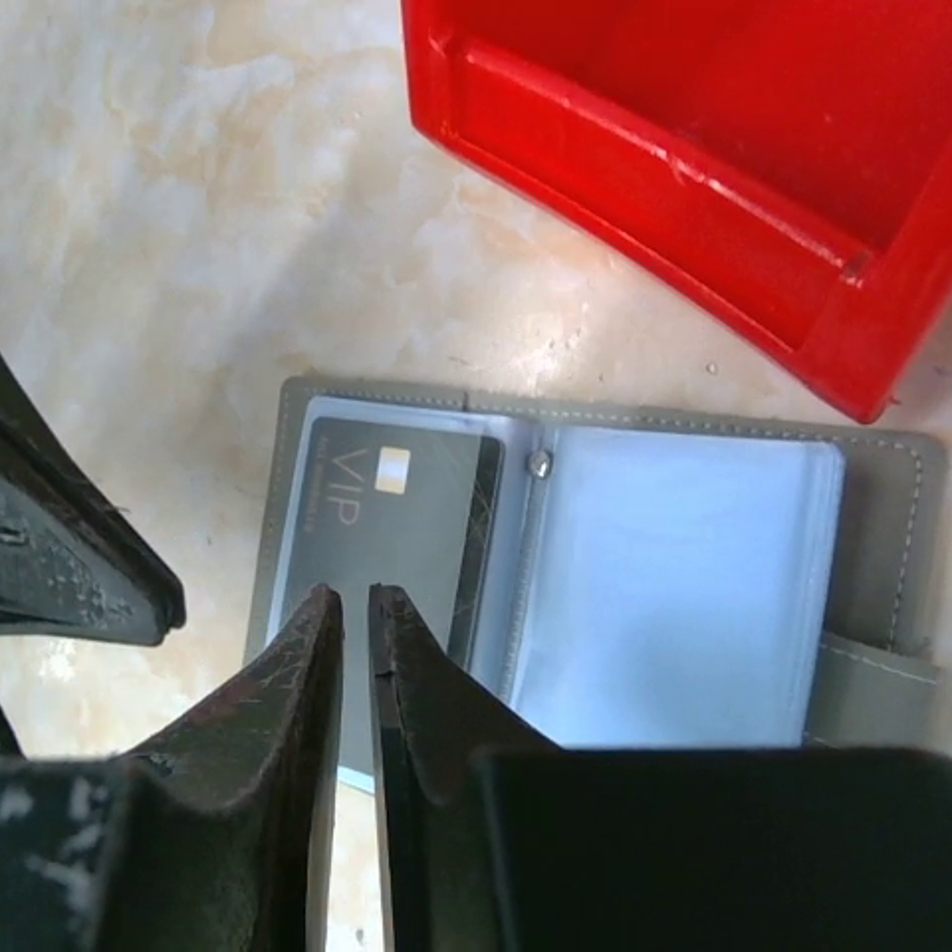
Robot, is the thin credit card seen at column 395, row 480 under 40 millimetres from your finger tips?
No.
